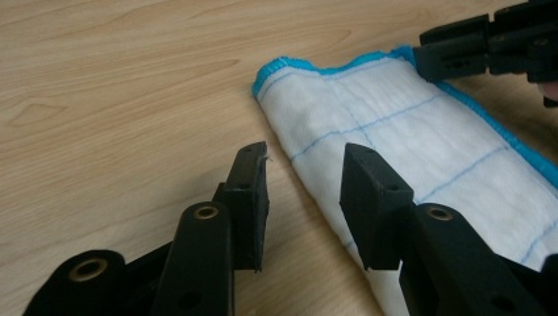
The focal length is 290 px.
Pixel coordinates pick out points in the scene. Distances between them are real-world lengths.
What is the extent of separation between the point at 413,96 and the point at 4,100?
0.213 m

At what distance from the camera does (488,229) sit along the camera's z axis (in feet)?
0.432

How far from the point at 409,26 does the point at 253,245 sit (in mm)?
244

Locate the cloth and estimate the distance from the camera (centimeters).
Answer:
(408, 152), 15.2 centimeters

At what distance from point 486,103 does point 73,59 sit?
0.263 meters

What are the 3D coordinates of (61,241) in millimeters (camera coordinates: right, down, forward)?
(-78, 30, 101)

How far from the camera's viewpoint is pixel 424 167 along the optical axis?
149mm

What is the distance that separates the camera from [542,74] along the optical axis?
0.140 meters

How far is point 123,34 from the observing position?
6.43 inches

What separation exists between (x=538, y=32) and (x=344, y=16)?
0.414 feet

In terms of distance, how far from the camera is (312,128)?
13.4 centimetres

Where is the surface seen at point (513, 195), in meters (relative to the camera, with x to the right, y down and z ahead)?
(0.125, 0.020, 0.151)

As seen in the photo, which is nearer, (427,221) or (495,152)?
(427,221)

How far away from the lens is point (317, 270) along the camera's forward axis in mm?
115

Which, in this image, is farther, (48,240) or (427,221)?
(48,240)

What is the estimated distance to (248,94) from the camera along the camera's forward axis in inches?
6.26

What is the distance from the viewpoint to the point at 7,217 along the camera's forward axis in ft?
0.334

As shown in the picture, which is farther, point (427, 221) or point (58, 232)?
point (58, 232)
